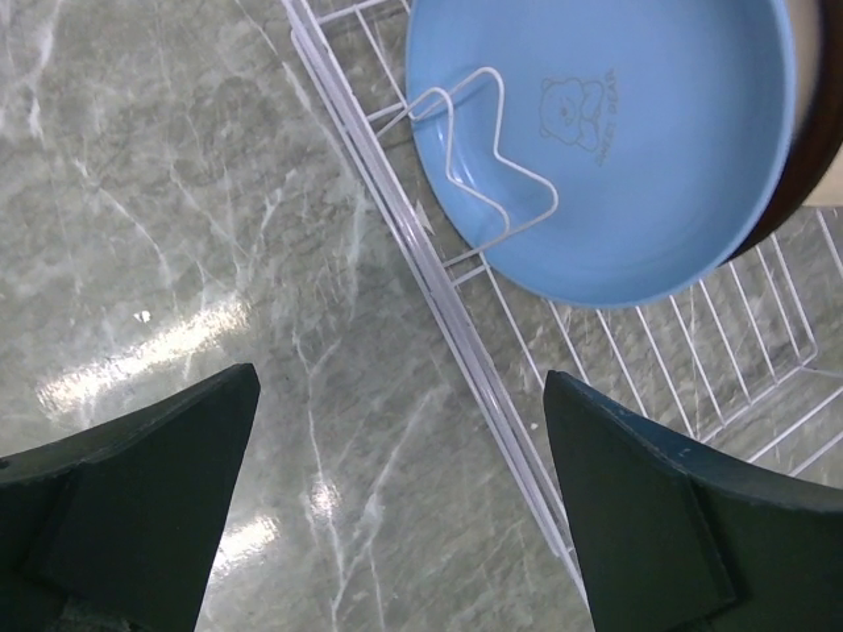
how much further forward from the gripper tips to the rack near (713, 389)
(in meters) Roughly is fine. Reply in plain English. 0.13 m more.
If the end effector travels 0.17 m straight along where it's pointed, does it stop short of the blue plate near (651, 105)? no
Q: lateral offset of the blue plate near (651, 105) from the end effector's fingertips. (in meters) Roughly is fine. Reply in plain English. For the blue plate near (651, 105): 0.11 m right.
Lateral shift needed to align the end effector with the rack near (713, 389)? (in meters) Roughly is fine. Reply in plain English. Roughly 0.23 m right for the rack near (713, 389).
